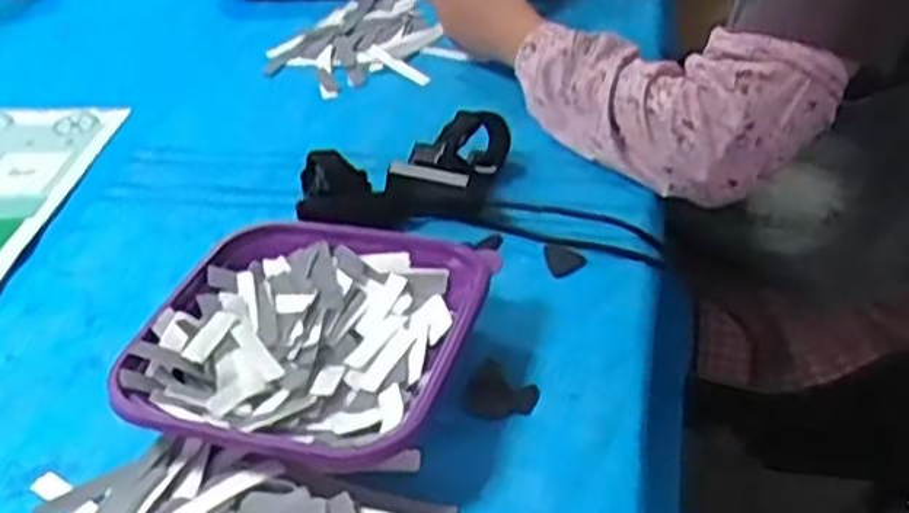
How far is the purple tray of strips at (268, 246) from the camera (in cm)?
54.9
